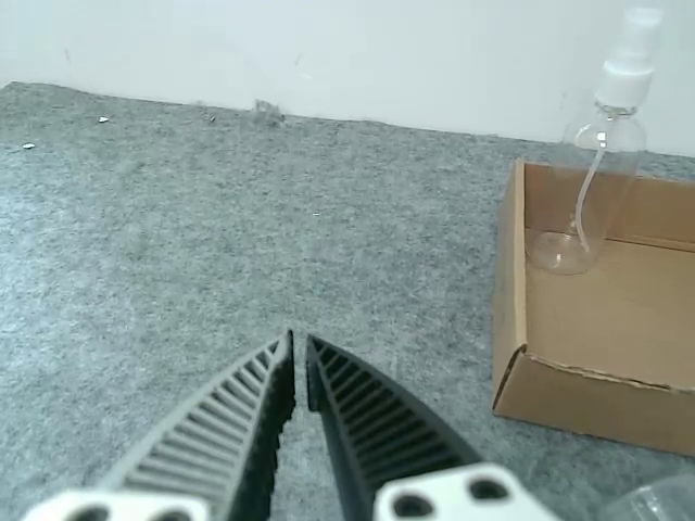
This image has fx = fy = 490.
Tell me the distance from the viewpoint to the point at [205, 346]. Use m. Round it.
0.27

please estimate depth for the point at [453, 355]
Use m. Round it.
0.26

Pick the nearer of the point at [671, 67] and the point at [253, 283].
point at [253, 283]

what is the distance from camera to the point at [418, 55] minus the distance to the point at [416, 360]
Use m. Round it.
0.15

How far away does the point at [172, 112] sit from the point where this was shot, in m? Round it.
0.48

need distance the point at [416, 360] to the point at [172, 112]
Use m. Round it.
0.36

how far between the point at [205, 346] and the point at [671, 67]
Use m. Round it.
0.40

